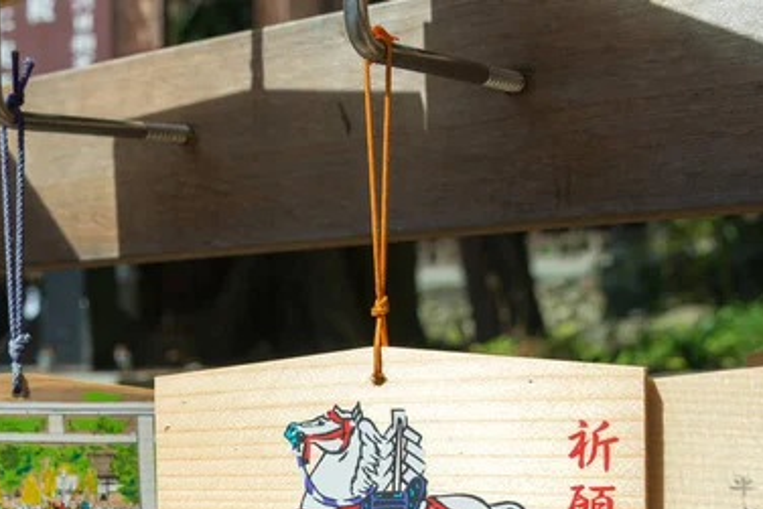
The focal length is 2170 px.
<question>Do you know how wide the purple braided cord seen at column 15, row 226 is? [inches]</question>
<answer>0.3</answer>
<question>Give the true size of the purple braided cord seen at column 15, row 226 along its longest axis. [inches]</question>
<answer>4.4</answer>
<question>Estimate the distance between the camera and the purple braided cord seen at column 15, row 226. [inches]</question>
<answer>29.1</answer>
